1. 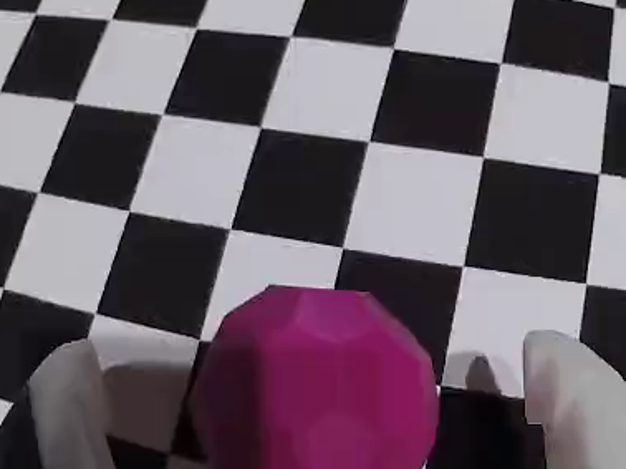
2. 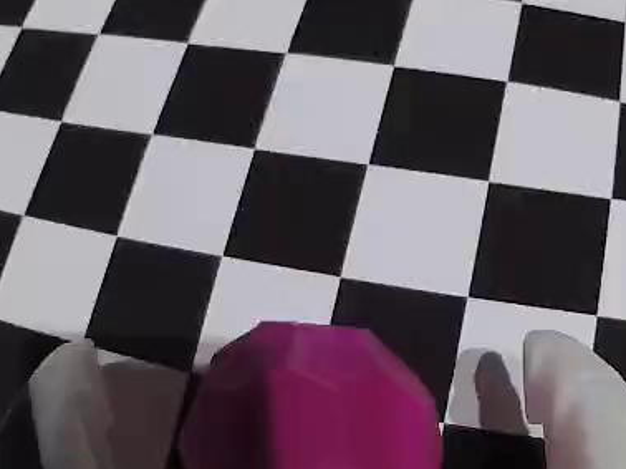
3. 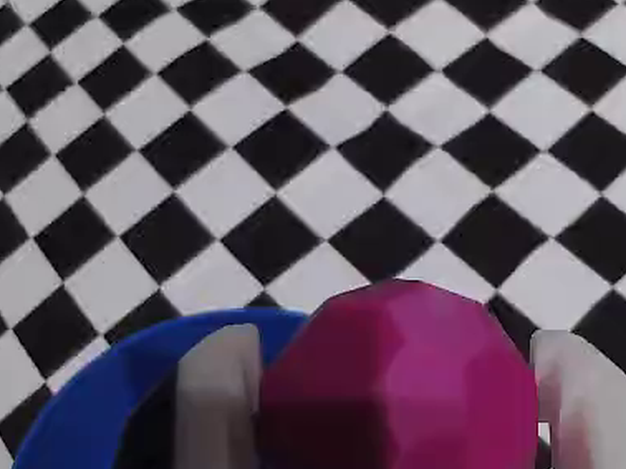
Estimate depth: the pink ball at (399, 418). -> 109 mm
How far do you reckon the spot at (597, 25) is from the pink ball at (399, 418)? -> 188 mm
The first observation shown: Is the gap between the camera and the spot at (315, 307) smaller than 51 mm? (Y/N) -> N
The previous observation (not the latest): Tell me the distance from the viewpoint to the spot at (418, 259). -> 141 mm
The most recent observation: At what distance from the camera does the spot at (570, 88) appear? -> 247 mm
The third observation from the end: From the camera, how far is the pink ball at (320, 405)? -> 108 mm
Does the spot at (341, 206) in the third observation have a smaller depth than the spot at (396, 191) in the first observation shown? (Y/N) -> N
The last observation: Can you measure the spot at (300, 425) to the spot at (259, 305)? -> 110 mm
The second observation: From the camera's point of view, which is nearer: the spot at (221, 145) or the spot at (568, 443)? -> the spot at (568, 443)
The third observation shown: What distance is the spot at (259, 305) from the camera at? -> 226 mm
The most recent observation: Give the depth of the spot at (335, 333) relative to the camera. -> 120 mm
